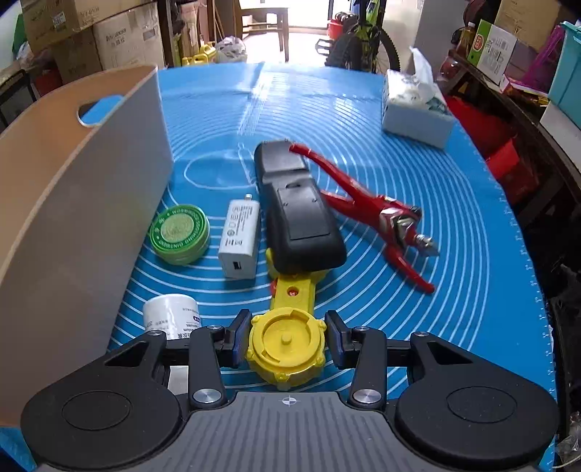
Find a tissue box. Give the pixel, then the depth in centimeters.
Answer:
(414, 105), 26.9 centimeters

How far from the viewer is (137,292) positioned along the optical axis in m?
0.187

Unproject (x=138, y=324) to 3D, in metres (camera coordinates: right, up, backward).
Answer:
(-0.111, -0.051, -0.174)

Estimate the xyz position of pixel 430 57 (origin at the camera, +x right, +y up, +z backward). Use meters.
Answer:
(0.700, 0.975, -0.939)

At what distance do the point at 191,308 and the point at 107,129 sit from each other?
12.2cm

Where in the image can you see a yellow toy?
(287,348)

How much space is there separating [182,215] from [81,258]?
97mm

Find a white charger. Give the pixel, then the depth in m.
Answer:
[240,236], 0.177 m

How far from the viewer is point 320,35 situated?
213.0 centimetres

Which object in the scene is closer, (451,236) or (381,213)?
(381,213)

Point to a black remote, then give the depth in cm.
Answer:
(297, 218), 18.1 cm

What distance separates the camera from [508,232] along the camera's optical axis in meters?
0.234

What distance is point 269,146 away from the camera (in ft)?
0.825

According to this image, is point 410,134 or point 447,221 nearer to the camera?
point 447,221

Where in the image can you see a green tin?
(179, 235)

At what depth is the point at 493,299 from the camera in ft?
0.628

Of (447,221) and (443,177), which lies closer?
(447,221)

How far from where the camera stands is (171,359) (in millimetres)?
85

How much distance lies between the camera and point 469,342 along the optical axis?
0.172 m

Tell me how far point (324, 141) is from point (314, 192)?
12.4 cm

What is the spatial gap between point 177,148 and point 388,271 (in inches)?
10.32

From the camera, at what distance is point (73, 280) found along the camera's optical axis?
11.5 cm

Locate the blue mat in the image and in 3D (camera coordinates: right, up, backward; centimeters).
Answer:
[454,254], at (15.1, 0.1, -21.5)
